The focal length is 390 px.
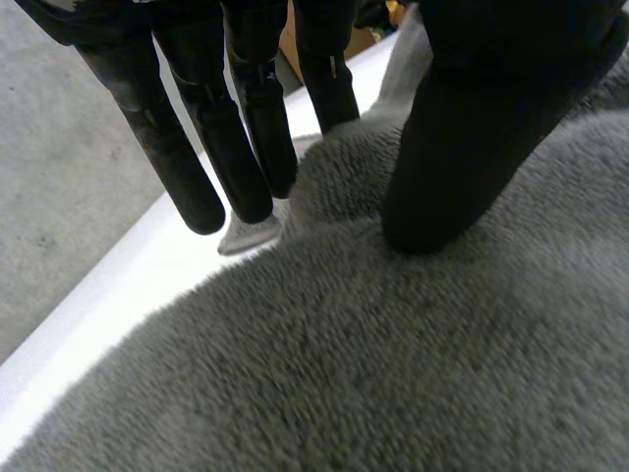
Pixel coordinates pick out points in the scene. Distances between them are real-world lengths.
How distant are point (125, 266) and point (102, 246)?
14.6 cm

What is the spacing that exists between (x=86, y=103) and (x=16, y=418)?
526mm

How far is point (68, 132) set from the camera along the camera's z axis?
62.4cm

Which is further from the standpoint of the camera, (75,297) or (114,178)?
(114,178)

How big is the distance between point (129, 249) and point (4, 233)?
15.5cm

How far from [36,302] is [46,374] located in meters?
0.194

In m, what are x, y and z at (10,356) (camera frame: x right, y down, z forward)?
(-0.385, 0.148, 0.482)

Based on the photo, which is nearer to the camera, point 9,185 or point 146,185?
point 9,185

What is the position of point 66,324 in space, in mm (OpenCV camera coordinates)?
(-299, 103, 459)

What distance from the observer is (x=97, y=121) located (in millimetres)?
672

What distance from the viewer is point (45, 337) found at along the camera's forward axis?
1.523 feet

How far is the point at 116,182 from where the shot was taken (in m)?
0.671

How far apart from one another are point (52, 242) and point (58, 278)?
0.055 m

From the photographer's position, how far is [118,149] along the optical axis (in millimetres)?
692

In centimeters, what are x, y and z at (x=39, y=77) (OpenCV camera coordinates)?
(-43.9, -25.9, 60.9)

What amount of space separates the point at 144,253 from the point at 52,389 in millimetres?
199

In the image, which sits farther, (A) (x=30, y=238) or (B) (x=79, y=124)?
(B) (x=79, y=124)

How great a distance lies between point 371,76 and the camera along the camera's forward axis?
50.2 centimetres

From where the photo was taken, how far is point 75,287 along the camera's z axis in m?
0.568

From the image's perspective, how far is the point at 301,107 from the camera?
1.933 ft

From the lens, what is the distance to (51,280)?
546 millimetres
